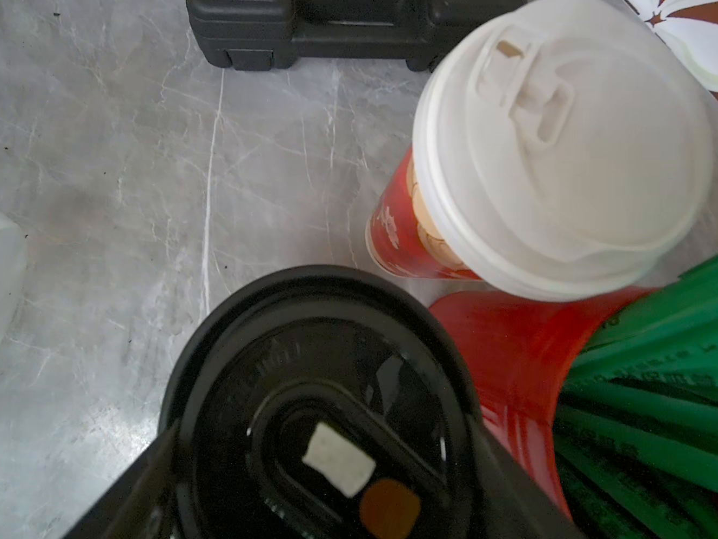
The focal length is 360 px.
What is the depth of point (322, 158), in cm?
28.8
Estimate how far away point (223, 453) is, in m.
0.091
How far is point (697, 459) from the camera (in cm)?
13.3
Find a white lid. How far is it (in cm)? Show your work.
Location: (564, 155)
Edges: (455, 251), (667, 49)
Span in the image = sqrt((667 - 455)^2 + (251 - 49)^2) = 293 px
Real span: about 8.6 cm
Depth = focal length * real span / span in the image = 360 * 8.6 / 293 = 10.6 cm
